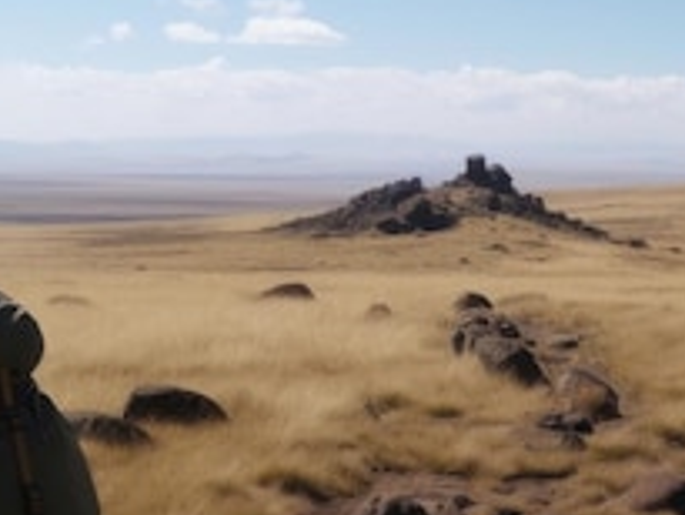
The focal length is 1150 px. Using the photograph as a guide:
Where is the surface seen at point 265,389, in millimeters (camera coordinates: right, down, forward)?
(-862, 1595, 14647)

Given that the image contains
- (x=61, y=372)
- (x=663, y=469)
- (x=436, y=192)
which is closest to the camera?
(x=663, y=469)

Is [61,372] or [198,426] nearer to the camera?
[198,426]

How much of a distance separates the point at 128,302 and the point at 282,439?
61.4ft

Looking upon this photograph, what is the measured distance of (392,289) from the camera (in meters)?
35.4

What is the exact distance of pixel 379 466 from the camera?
11558 mm

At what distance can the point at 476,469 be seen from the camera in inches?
446

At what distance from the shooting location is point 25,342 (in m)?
7.24

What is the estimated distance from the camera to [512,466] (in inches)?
442

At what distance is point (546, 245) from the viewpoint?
5818cm

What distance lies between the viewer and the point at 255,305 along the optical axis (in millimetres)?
27005

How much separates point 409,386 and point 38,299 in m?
16.9

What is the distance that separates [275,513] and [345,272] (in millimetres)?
40941

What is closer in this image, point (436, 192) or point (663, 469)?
point (663, 469)

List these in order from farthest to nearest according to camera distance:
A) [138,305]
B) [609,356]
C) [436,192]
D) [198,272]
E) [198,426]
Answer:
[436,192], [198,272], [138,305], [609,356], [198,426]

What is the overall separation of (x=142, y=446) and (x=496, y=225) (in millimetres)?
54308

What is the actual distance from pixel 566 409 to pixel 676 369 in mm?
3502

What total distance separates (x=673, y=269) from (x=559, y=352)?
30.7 metres

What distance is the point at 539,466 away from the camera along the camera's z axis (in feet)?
36.8

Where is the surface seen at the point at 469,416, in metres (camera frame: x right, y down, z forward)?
(1.56, 1.91, 13.98)

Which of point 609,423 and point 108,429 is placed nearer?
point 108,429

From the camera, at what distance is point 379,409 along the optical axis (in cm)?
1413

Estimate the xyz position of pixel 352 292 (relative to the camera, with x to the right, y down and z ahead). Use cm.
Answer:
(42, 103, 3470)
